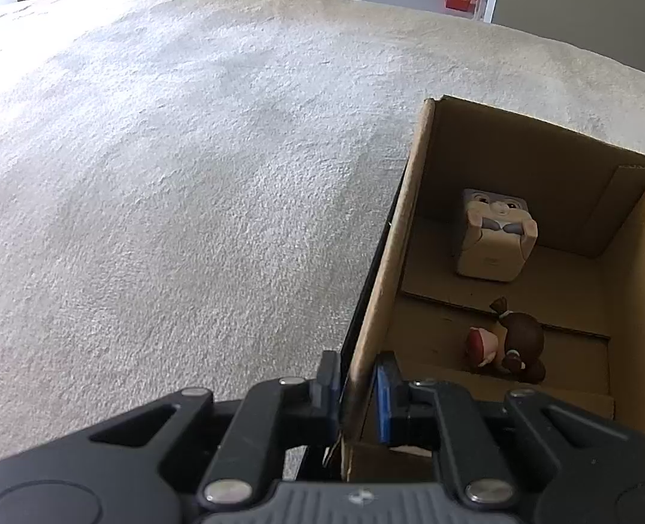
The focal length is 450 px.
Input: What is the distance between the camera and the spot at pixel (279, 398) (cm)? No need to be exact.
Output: 9
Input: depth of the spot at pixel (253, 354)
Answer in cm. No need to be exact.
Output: 25
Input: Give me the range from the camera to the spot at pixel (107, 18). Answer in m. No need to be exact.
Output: 0.65
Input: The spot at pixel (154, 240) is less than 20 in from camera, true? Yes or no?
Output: Yes.
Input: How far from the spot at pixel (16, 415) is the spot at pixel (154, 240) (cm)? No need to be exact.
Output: 16
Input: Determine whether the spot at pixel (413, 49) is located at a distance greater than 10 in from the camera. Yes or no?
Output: Yes.
